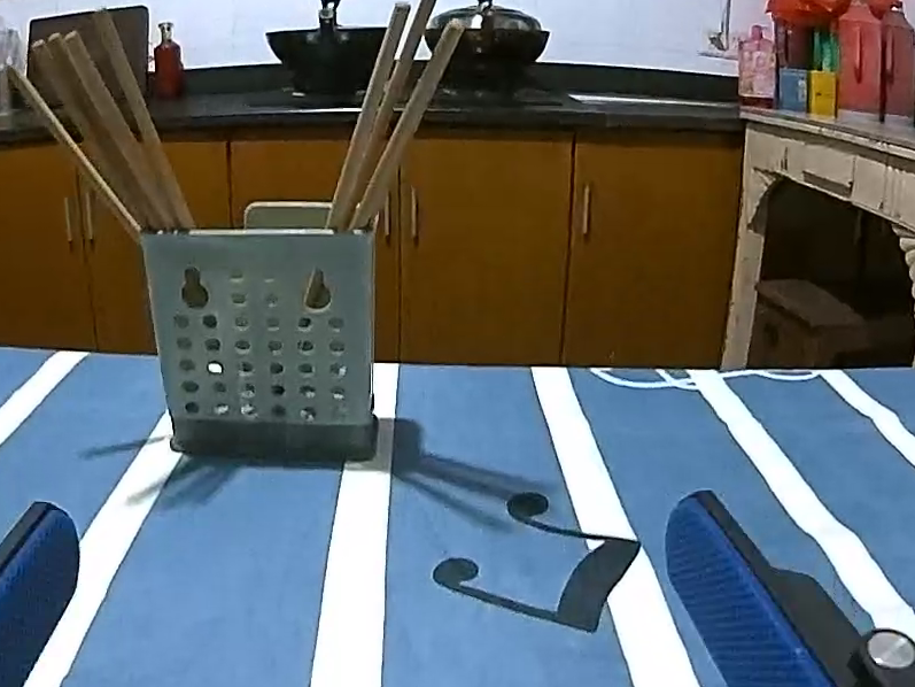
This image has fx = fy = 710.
### Tell me how far into the scene the perforated utensil holder sits, measured from the camera.
397mm

### The perforated utensil holder: how wide?
128mm

### Calculate the distance from the chopstick at (404,126) to the perforated utensil holder at (263,318).
135mm

